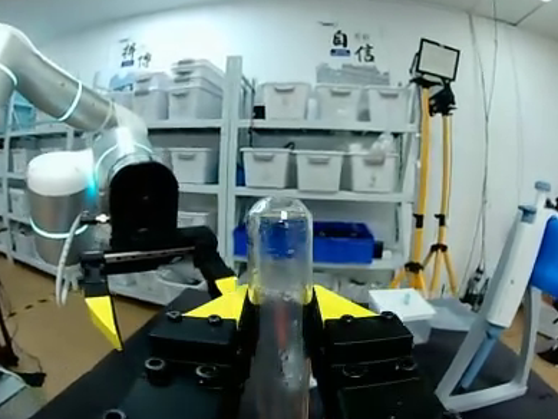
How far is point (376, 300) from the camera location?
1.775 feet

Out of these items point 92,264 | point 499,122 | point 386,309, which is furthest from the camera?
point 499,122

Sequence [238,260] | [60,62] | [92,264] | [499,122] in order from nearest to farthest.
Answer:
[92,264], [238,260], [499,122], [60,62]

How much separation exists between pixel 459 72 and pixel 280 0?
168.7 centimetres

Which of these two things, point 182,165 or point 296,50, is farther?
point 296,50

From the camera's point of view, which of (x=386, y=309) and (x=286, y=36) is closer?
(x=386, y=309)

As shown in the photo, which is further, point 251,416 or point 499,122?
point 499,122

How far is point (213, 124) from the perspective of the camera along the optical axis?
1.823 metres

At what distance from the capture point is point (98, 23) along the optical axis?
7.934 feet

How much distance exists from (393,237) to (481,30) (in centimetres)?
209.5

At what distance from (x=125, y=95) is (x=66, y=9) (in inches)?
61.53

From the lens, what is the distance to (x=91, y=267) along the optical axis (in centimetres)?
21.7

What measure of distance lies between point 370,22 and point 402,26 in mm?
282

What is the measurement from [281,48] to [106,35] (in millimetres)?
1929

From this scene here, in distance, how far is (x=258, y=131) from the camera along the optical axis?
7.017 ft

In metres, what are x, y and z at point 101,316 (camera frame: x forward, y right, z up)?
(0.176, -0.123, -0.078)

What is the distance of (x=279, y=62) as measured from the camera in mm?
2239

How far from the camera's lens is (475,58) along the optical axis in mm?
2011

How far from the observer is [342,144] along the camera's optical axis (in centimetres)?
209.6

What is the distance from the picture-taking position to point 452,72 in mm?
1419

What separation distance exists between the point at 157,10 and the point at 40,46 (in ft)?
6.243

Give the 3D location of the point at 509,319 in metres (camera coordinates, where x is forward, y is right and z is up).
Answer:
(0.216, 0.221, -0.114)

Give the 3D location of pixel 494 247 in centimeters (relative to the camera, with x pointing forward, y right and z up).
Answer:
(217.9, 189.4, -38.9)
